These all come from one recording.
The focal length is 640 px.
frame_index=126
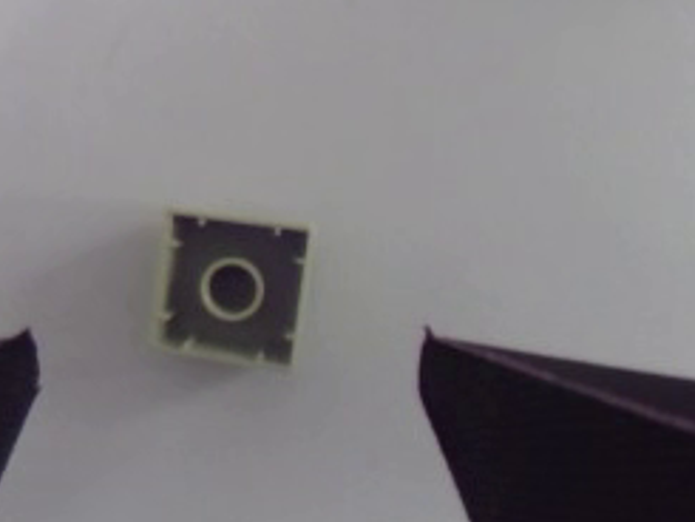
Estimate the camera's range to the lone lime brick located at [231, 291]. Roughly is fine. 14 cm.
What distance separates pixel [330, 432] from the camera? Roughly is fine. 16 cm.
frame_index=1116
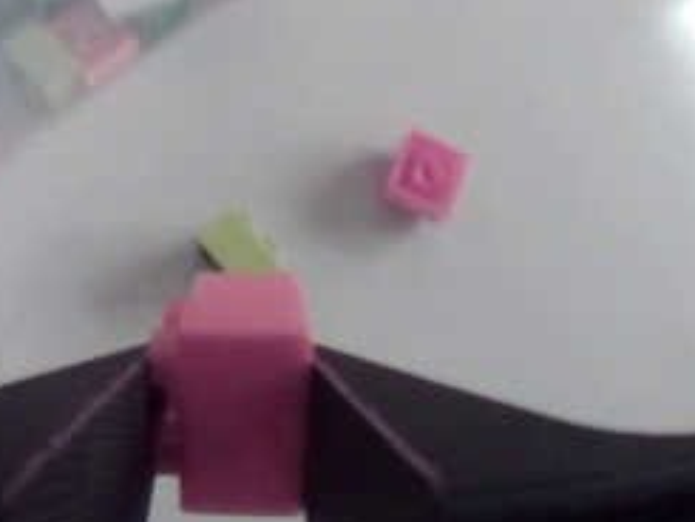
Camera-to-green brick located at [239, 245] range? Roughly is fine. 26 cm.
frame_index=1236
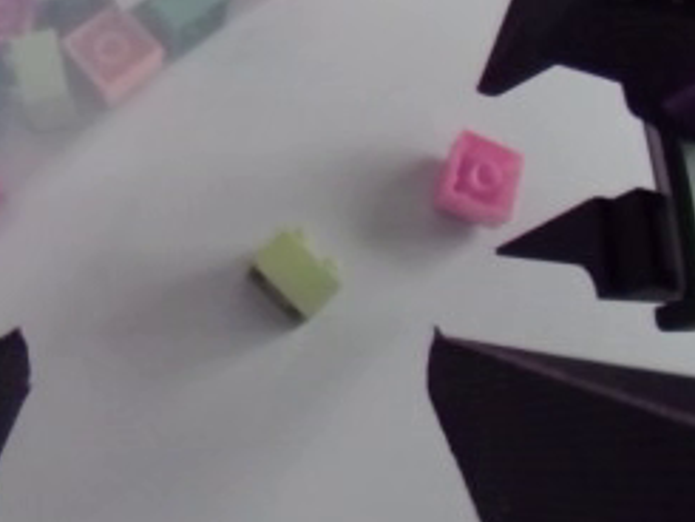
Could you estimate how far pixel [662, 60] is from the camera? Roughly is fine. 15 cm.
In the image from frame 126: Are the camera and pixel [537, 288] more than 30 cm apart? Nope.
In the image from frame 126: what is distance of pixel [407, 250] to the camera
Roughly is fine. 16 cm.
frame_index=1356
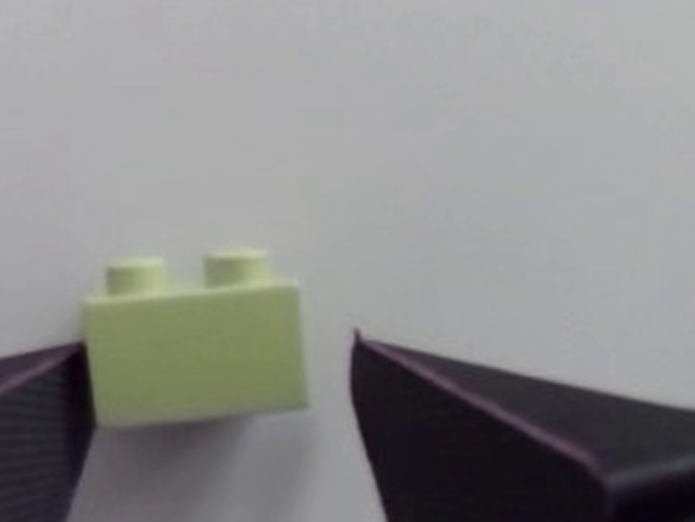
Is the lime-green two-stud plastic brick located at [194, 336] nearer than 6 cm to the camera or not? Nope.
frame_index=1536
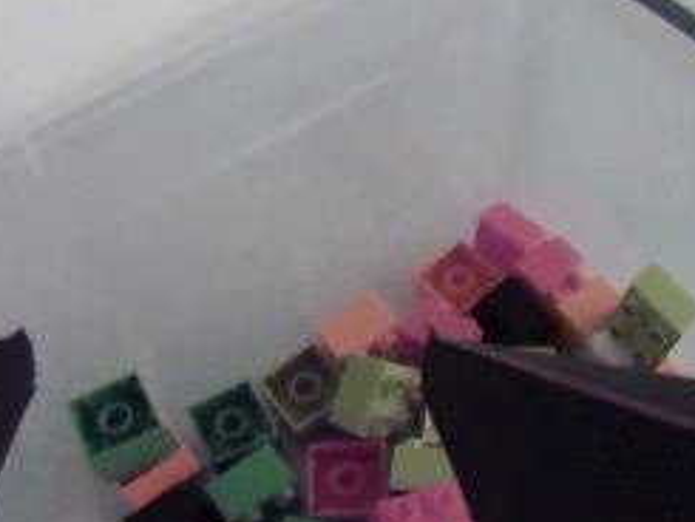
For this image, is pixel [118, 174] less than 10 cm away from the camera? Nope.
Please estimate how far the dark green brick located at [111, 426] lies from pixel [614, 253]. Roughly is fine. 23 cm.
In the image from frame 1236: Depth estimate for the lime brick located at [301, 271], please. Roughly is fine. 24 cm.
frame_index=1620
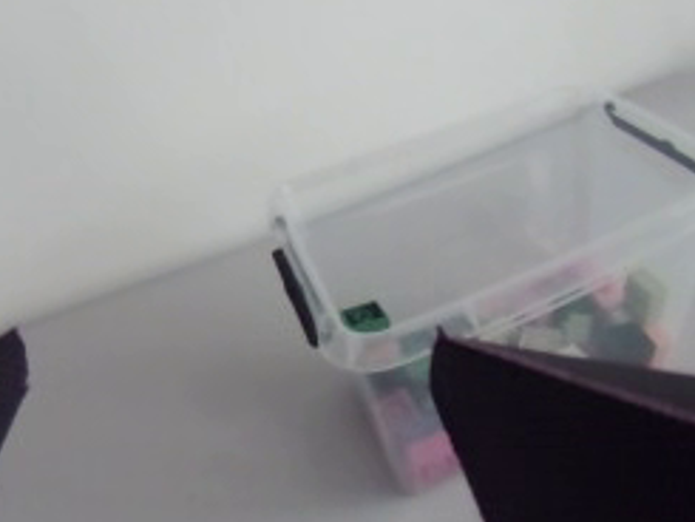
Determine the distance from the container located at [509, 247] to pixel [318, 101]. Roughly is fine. 29 cm.
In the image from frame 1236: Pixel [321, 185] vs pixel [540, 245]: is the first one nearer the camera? Nope.
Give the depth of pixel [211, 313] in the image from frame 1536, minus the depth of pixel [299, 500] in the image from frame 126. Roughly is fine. 7 cm.
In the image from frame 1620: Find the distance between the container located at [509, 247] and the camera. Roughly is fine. 53 cm.
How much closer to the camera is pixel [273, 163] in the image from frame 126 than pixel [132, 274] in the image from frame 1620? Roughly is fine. 56 cm.
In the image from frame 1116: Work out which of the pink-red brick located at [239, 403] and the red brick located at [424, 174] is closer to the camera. The pink-red brick.
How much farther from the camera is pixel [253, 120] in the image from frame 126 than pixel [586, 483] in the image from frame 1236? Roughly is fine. 8 cm.
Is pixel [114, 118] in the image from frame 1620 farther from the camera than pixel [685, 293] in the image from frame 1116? Yep.
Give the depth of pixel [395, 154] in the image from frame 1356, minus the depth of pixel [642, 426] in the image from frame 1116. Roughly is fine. -20 cm.
